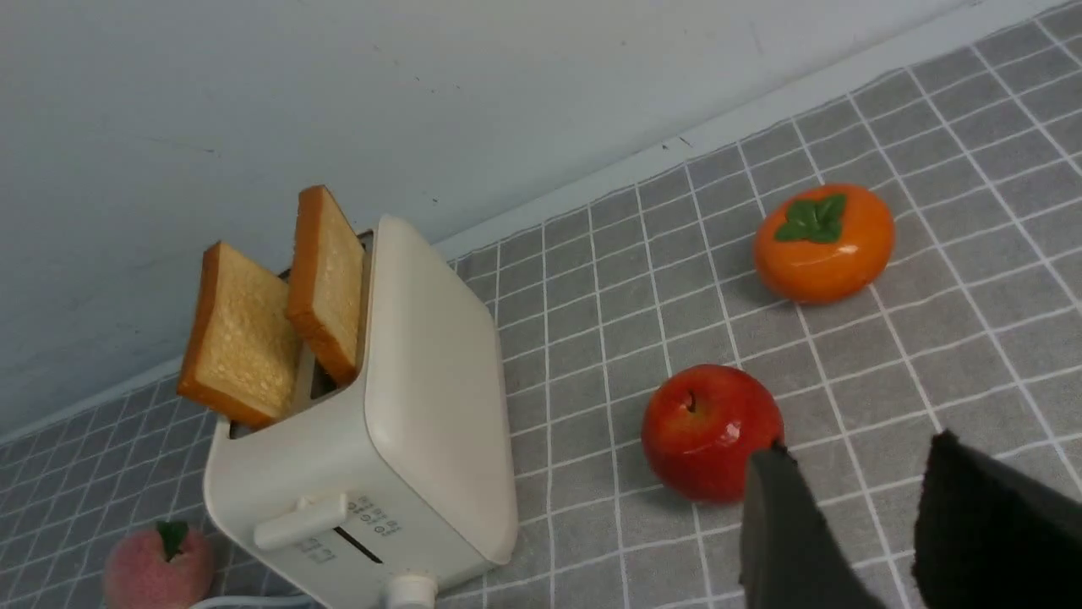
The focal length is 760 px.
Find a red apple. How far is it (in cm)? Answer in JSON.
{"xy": [712, 421], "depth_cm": 41.4}
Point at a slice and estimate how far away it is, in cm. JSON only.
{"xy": [238, 369], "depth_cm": 43.9}
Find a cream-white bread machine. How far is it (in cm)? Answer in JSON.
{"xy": [358, 493], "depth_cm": 40.8}
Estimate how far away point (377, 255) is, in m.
0.490
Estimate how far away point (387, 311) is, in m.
0.452
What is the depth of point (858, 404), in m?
0.458
